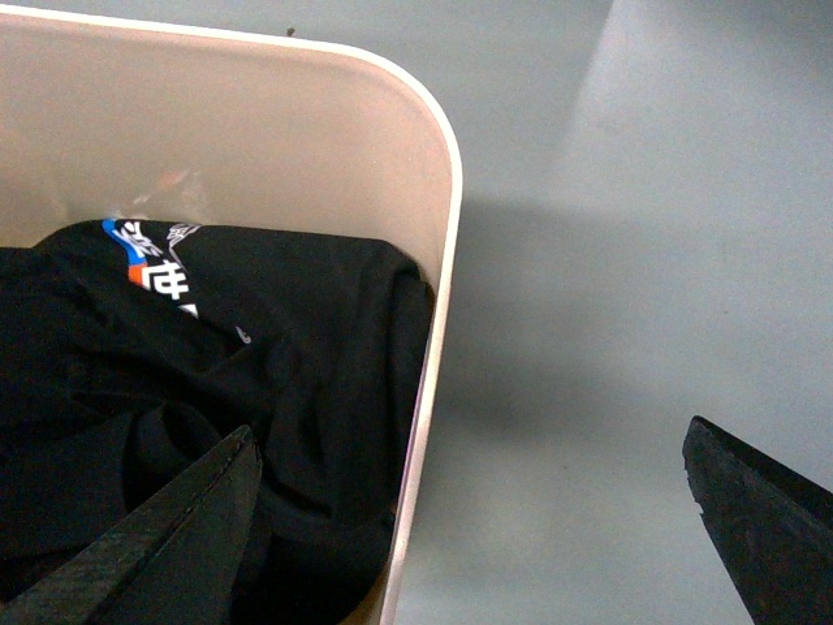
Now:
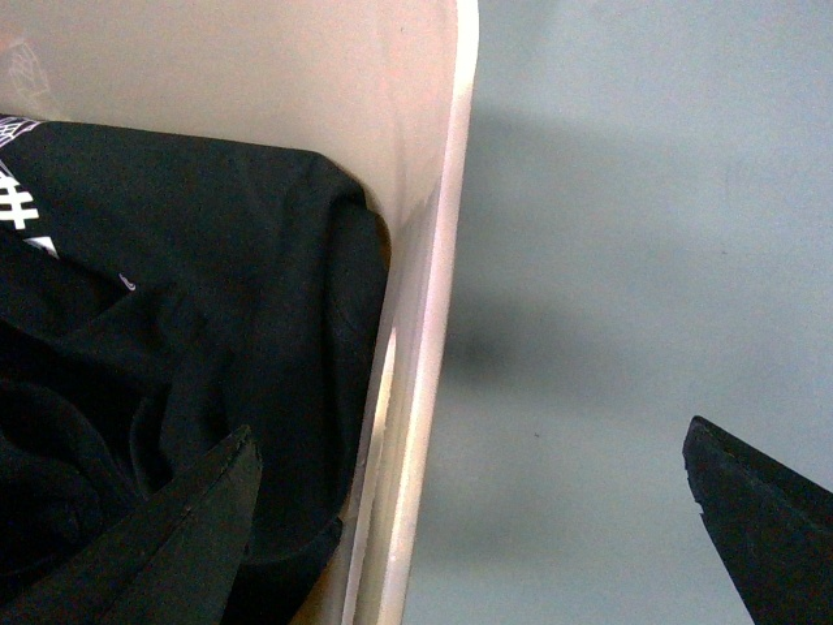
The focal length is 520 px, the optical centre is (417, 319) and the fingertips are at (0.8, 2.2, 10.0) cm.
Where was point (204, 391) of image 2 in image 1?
[300, 412]
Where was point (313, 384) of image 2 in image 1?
[378, 403]
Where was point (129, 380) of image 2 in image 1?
[245, 407]
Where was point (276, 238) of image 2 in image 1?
[355, 300]
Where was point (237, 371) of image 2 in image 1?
[324, 396]
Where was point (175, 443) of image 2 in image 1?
[278, 452]
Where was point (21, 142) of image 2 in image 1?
[186, 240]
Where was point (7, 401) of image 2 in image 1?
[169, 415]
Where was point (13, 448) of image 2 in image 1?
[174, 450]
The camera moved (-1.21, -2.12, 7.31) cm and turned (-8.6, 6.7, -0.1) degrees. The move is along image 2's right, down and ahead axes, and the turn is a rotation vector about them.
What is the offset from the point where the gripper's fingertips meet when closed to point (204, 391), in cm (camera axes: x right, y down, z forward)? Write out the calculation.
In image 1: (300, 412)
Lens distortion: small
Without the rotation = (300, 412) rotated by (8.6, -6.7, 0.1) degrees = (236, 334)
Parallax in y = 334 - 391 = -57 px
Pixels from centre = 334 - 319 = 15 px
Depth = (focal length · move down - pixels from centre · move ahead) / parallax = (520 · (-2.12) - 15 · 7.31) / (-57) = (-1102.4 - 109.65) / (-57) = -1212.05 / (-57) = 21.3 cm
Right of the camera = (x - centre x) · depth / focal length = (204 - 417) · 21.3 / 520 = -8.7 cm
Down from the camera = (y - centre y) · depth / focal length = (391 - 319) · 21.3 / 520 = 2.9 cm
From the fingertips = (right, down, depth) - fingertips = (-8.7, 2.9, 21.3) - (0.8, 2.2, 10.0) = (-9.5, 0.7, 11.3) cm
Between the fingers? no
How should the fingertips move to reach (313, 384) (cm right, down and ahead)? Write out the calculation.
In image 1: (378, 403)
Lens distortion: small
Without the rotation = (378, 403) rotated by (8.6, -6.7, 0.1) degrees = (317, 325)
Parallax in y = 325 - 384 = -59 px
Pixels from centre = 325 - 319 = 6 px
Depth = (focal length · move down - pixels from centre · move ahead) / parallax = (520 · (-2.12) - 6 · 7.31) / (-59) = (-1102.4 - 43.86) / (-59) = -1146.26 / (-59) = 19.4 cm
Right of the camera = (x - centre x) · depth / focal length = (313 - 417) · 19.4 / 520 = -3.9 cm
Down from the camera = (y - centre y) · depth / focal length = (384 - 319) · 19.4 / 520 = 2.4 cm
From the fingertips = (right, down, depth) - fingertips = (-3.9, 2.4, 19.4) - (0.8, 2.2, 10.0) = (-4.7, 0.2, 9.4) cm
Between the fingers? no
